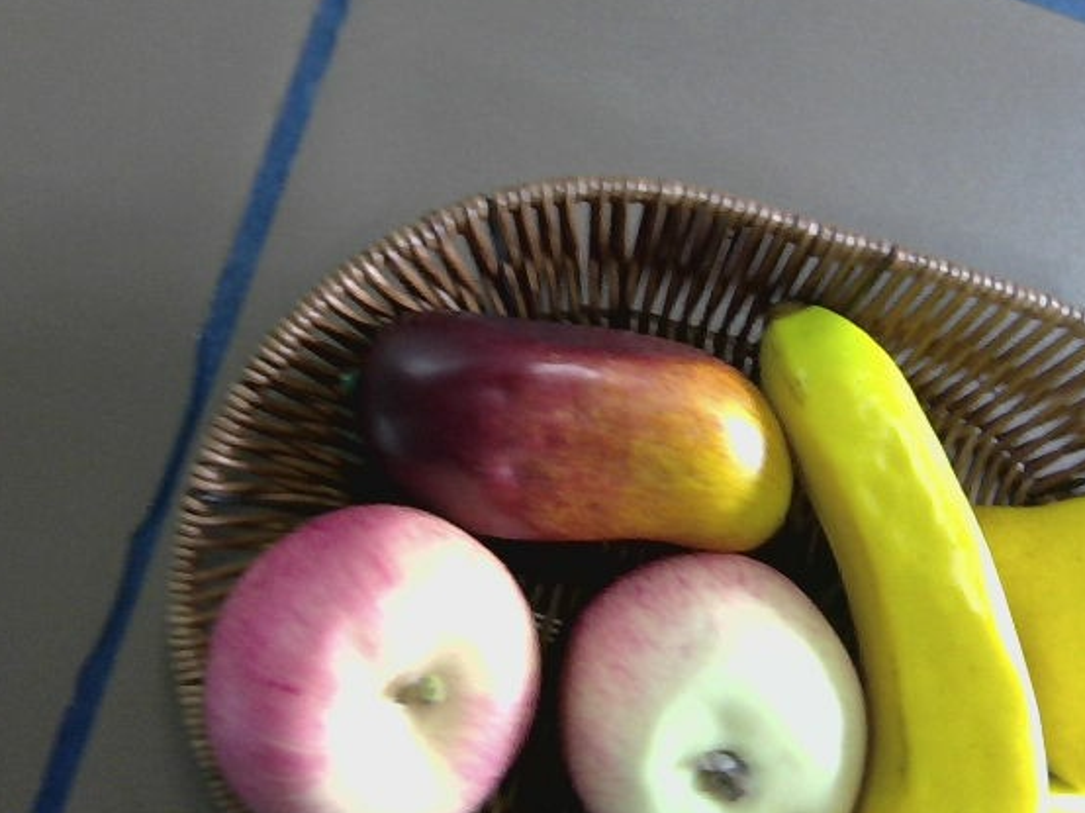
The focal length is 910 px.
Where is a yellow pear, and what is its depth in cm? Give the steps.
Position in the image: (1064, 555)
Edges: (1055, 504), (1055, 774)
Apparent size = 774 - 504 = 270 px
Real size ~ 6.7 cm
Depth = focal length * real size / apparent size = 910 * 6.7 / 270 = 22.6 cm
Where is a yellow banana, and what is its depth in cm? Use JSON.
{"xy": [954, 763], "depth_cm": 20.4}
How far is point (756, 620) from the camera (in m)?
0.215
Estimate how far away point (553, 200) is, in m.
0.241
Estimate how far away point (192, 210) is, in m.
0.289
